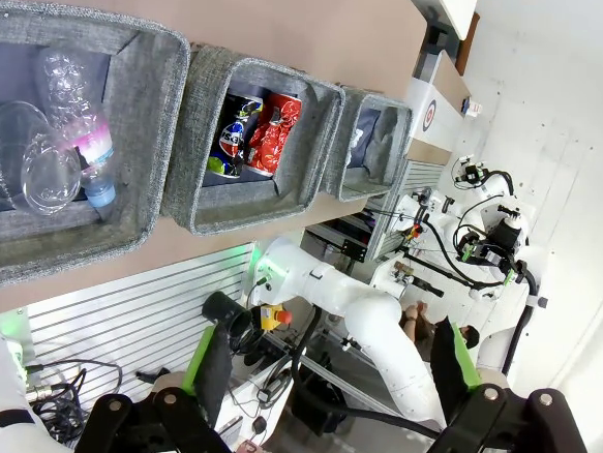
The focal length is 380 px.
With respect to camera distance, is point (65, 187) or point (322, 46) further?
point (322, 46)

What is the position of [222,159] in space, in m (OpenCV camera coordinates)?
(-0.103, -0.087, 0.480)

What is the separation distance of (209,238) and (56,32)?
15.53 inches

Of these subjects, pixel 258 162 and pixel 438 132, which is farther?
pixel 438 132

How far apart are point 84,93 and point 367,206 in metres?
1.813

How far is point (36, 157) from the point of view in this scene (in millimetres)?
217

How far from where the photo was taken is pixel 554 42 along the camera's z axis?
101.81 inches

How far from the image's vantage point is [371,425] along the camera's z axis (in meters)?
3.187

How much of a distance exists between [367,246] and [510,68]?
2.413 meters

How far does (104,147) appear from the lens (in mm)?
317

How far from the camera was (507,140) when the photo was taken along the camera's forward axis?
307.7 centimetres

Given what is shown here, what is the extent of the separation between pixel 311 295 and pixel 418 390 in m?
0.366

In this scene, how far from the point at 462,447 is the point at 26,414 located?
19.79 inches

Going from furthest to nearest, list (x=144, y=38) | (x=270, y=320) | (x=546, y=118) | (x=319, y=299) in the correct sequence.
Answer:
(x=546, y=118), (x=270, y=320), (x=319, y=299), (x=144, y=38)

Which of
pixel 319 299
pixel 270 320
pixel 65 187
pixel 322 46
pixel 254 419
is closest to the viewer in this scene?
pixel 65 187

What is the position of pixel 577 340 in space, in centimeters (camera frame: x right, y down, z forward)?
(259.6, 106.4, 273.8)

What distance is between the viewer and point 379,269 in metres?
2.159

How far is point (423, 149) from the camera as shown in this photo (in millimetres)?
2040

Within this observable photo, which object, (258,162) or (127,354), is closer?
(258,162)

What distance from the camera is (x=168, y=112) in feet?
1.073

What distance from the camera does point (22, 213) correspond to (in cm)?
30.7

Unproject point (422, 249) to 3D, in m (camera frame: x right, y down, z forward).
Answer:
(0.886, 0.168, 2.650)

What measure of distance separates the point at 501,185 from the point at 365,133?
124.9cm
